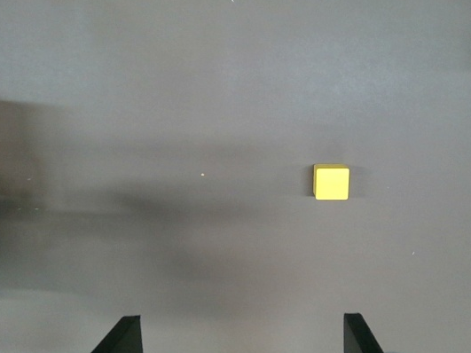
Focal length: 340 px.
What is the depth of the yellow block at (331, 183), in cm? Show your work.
Actual span: about 5.4 cm
Endpoints: (331, 164), (331, 199)
Apparent span = 199 - 164 = 35 px
Depth = focal length * actual span / apparent span = 340 * 5.4 / 35 = 52.5 cm
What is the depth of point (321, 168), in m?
0.527
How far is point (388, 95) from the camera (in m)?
0.537
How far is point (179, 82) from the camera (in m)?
0.549
